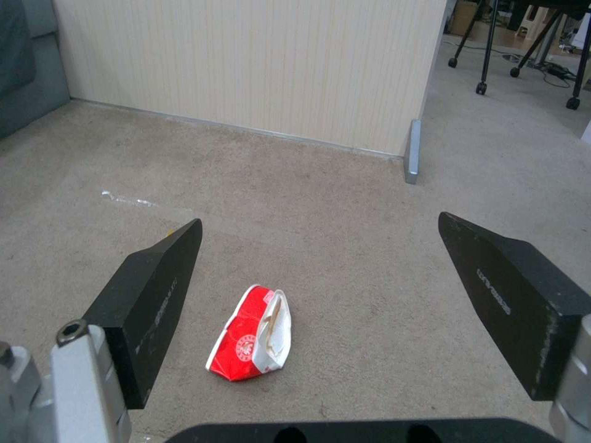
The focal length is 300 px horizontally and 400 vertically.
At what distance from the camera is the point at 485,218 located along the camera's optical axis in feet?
2.834

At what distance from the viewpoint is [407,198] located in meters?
0.888

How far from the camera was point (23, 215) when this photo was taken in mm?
667

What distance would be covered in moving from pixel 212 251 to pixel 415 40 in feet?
2.471

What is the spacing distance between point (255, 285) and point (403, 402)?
0.296m

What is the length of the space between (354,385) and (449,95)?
1581mm

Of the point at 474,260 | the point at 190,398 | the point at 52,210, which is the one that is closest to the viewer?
the point at 474,260

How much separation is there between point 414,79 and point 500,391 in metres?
0.713

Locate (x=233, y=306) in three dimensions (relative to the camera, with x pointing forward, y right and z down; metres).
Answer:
(0.561, -0.119, 0.116)

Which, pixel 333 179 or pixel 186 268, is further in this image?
pixel 333 179

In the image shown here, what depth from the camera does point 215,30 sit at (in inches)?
37.20

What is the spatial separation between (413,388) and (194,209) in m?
0.562

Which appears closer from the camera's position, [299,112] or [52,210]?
[52,210]

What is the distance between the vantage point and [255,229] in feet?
2.358

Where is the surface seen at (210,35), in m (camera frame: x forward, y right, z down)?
(0.954, -0.280, -0.450)

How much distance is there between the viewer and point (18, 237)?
62.2 cm

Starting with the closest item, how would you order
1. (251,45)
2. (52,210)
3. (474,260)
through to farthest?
1. (474,260)
2. (52,210)
3. (251,45)

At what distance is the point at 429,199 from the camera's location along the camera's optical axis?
2.941 ft

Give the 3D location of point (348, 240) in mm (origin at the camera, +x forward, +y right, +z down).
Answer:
(731, 123, 31)

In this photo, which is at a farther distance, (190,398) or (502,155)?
(502,155)

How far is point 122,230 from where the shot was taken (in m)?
0.672

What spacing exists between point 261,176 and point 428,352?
1.820 ft

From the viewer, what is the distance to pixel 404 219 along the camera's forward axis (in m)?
0.814
